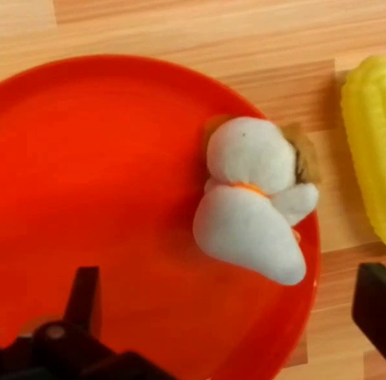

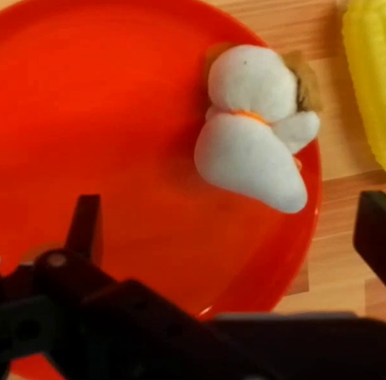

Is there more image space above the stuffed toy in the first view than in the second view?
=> Yes.
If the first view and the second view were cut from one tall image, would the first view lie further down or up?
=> Up.
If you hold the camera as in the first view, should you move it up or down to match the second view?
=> Down.
